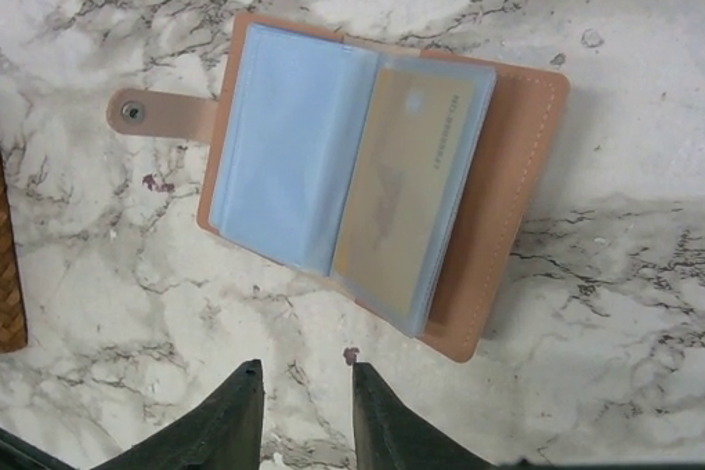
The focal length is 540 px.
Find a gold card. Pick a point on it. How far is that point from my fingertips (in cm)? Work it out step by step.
Where the fingertips would meet: at (306, 373), depth ≈ 14.9 cm
Gold card: at (416, 112), depth ≈ 19.4 cm
Ahead = object depth - fingertip depth = 19.4 - 14.9 = 4.5 cm
Right of the fingertips ≈ 3.8 cm
Down from the fingertips ≈ -8.7 cm
Distance = √(ahead² + right² + down²) = √(4.5² + 3.8² + (-8.7)²) = 10.5 cm
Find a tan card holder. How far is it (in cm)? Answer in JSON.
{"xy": [527, 101], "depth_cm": 17.0}
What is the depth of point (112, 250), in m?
0.33
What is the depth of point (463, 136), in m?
0.17
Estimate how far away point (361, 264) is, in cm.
22.3
